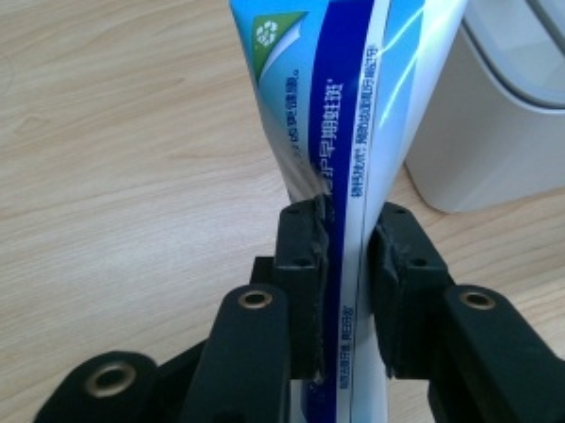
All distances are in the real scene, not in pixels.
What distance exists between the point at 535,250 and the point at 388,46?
8.48 inches

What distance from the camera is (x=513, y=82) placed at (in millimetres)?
145

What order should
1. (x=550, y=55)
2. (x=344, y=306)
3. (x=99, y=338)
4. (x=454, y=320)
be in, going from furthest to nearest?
(x=99, y=338) → (x=550, y=55) → (x=344, y=306) → (x=454, y=320)

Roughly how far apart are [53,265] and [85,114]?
10.3 centimetres

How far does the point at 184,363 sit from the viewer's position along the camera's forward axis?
0.222ft

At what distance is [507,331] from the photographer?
62 mm

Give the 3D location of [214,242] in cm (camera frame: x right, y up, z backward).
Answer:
(-4.0, -1.8, -24.3)

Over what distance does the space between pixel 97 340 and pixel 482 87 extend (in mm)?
223

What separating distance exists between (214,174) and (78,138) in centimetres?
9.3

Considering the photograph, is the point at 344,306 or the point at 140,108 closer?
the point at 344,306

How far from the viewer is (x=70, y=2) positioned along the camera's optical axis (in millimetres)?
316

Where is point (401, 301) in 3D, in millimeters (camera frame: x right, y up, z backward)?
(23, -17, -77)

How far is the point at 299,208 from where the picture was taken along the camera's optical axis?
0.320 feet

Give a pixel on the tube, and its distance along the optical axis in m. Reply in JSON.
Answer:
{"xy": [346, 106], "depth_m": 0.083}

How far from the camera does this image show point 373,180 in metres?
0.087

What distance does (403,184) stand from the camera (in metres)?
0.256

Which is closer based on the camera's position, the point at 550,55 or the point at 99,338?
the point at 550,55

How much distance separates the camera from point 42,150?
0.877ft
